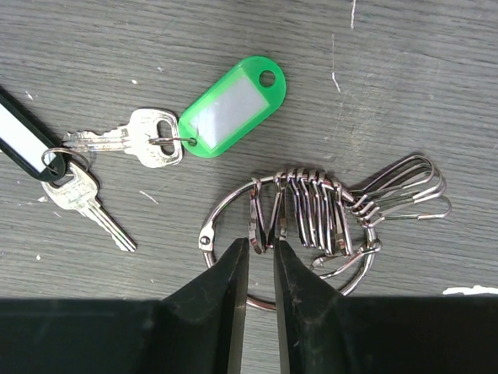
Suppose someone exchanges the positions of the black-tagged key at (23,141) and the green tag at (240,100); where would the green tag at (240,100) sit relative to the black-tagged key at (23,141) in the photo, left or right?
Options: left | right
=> left
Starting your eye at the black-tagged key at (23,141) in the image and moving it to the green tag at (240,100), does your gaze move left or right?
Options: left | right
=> right
